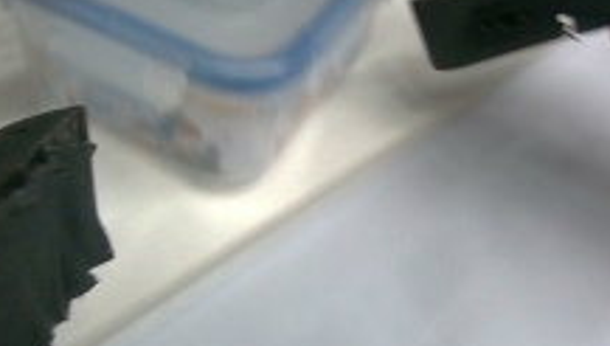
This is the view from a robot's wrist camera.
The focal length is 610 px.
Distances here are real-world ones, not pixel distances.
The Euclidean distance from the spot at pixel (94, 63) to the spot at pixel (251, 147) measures 0.047m.
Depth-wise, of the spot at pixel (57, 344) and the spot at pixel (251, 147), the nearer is the spot at pixel (57, 344).
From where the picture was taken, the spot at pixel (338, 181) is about 0.197m away.
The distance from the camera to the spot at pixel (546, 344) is 0.178m.
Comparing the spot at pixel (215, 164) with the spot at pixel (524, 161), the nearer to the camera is the spot at pixel (215, 164).
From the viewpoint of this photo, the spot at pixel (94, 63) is 0.156m away.
